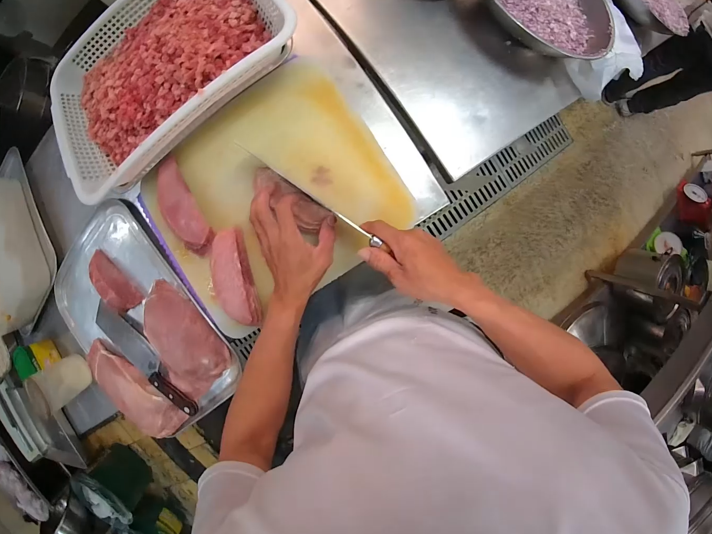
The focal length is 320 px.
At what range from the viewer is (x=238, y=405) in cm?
38.6

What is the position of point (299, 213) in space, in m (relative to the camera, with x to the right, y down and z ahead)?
(-0.081, -0.075, 0.452)

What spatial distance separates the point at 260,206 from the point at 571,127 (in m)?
1.674

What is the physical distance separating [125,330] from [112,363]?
0.090m

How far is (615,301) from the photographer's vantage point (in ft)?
3.788

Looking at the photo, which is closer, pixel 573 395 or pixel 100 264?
pixel 573 395

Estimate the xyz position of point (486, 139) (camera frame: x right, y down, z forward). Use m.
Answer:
(0.225, -0.218, 0.494)

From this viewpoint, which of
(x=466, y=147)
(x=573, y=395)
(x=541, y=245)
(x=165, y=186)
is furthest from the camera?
(x=541, y=245)

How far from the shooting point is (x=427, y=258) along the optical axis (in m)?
0.368

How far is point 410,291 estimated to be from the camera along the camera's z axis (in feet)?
1.236

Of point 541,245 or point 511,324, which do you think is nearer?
point 511,324

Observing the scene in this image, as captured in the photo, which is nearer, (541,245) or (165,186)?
(165,186)

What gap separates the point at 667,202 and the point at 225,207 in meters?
2.471

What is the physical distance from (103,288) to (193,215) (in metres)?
0.269

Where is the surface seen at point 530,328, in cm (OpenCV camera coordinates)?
(20.0, 7.4, 33.0)

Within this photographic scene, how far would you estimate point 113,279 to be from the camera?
494 mm

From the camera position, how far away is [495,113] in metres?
0.484

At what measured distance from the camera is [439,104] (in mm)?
487

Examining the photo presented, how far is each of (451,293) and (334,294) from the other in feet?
0.992

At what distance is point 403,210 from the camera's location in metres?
0.474

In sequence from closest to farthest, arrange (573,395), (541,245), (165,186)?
(573,395) → (165,186) → (541,245)

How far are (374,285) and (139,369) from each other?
52.1 centimetres

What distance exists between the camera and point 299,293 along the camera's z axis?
1.425 ft
